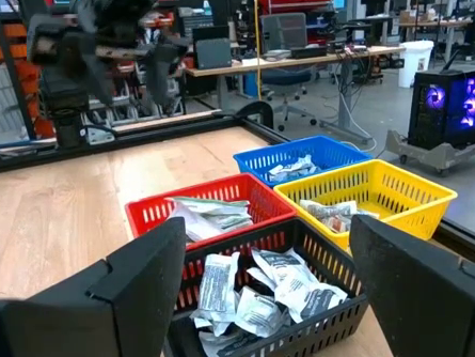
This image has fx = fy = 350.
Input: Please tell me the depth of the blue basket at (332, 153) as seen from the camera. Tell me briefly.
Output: The depth is 503 millimeters.
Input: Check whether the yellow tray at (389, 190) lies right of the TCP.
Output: Yep.
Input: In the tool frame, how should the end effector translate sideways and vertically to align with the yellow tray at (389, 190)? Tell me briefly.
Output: Shift 175 millimeters right and 111 millimeters down.
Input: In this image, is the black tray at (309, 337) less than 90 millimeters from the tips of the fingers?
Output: Nope.
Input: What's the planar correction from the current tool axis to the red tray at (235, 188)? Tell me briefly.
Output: The gripper should go 8 millimeters left and 112 millimeters down.
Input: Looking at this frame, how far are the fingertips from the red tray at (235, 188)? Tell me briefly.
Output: approx 312 millimeters
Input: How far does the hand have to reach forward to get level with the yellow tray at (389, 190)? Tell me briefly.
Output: I'd say 281 millimeters.
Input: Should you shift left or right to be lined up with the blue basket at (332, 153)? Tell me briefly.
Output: Right, judging by the image.
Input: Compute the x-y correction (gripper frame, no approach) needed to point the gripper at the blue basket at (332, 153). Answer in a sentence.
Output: It's 133 millimeters right and 97 millimeters down in the gripper's frame.
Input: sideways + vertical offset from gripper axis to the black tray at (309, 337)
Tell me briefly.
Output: Move the gripper 42 millimeters right and 137 millimeters down.
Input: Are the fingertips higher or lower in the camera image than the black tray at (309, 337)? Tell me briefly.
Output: In the camera image, the fingertips appear higher than the black tray at (309, 337).
